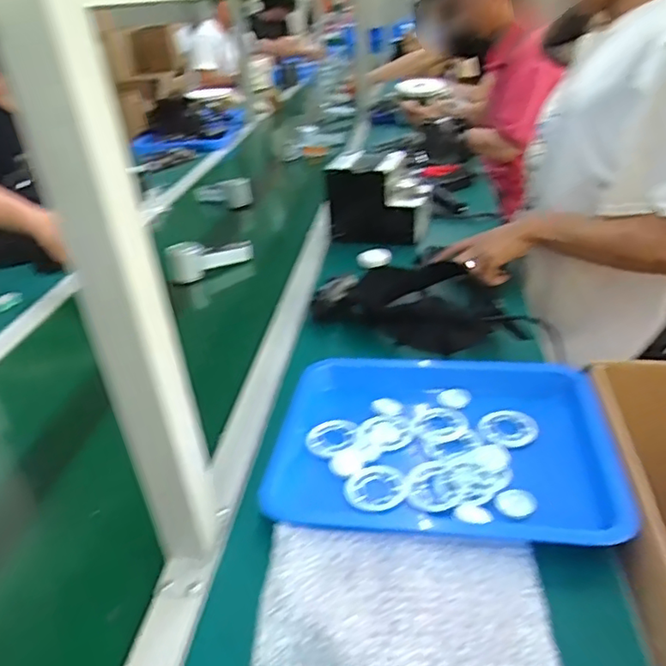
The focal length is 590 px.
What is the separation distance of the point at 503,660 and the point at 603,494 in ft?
0.60

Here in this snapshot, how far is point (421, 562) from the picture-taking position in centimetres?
48.9

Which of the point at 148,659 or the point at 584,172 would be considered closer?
the point at 148,659

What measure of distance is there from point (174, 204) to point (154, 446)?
1107 mm

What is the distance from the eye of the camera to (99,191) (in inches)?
14.05

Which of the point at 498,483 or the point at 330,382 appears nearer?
the point at 498,483

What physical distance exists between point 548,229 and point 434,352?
0.28 m

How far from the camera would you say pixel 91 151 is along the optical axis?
0.35m

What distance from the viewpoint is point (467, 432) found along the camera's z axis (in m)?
0.64

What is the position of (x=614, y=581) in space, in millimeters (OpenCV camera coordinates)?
(222, 196, 465)

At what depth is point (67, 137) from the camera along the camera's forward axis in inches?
13.33

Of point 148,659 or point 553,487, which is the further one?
point 553,487

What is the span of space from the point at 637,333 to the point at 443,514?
47.2cm

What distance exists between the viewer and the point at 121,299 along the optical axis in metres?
0.39

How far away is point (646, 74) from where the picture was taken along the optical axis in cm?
73.2

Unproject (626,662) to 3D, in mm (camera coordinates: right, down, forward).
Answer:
(205, 231, 413)

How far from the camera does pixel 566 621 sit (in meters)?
0.43

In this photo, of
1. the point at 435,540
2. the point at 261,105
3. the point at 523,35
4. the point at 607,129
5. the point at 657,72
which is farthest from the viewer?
the point at 261,105

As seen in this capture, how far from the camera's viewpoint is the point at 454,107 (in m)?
1.95

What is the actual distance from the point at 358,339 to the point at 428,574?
1.339 ft

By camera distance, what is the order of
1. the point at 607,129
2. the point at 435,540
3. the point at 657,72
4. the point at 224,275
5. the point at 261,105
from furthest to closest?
the point at 261,105 → the point at 224,275 → the point at 607,129 → the point at 657,72 → the point at 435,540

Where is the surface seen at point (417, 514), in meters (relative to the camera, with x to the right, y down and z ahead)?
(0.078, 0.167, 0.542)

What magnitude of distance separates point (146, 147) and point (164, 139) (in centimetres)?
6.4
